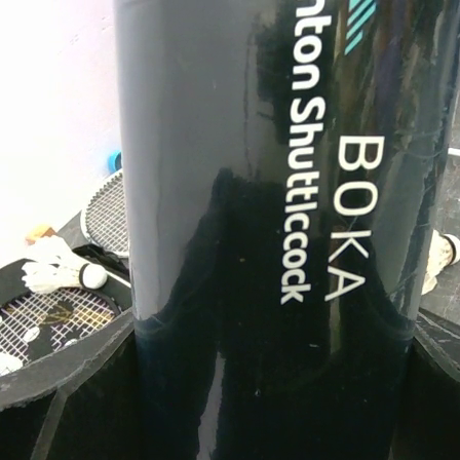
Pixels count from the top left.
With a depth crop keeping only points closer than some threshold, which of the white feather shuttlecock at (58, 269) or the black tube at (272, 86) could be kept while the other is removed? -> the black tube
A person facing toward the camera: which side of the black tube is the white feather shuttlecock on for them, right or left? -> right
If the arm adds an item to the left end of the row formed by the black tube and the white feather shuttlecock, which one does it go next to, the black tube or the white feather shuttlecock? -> the white feather shuttlecock
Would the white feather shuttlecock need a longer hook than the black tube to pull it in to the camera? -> yes
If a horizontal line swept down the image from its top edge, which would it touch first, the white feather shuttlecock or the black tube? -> the black tube
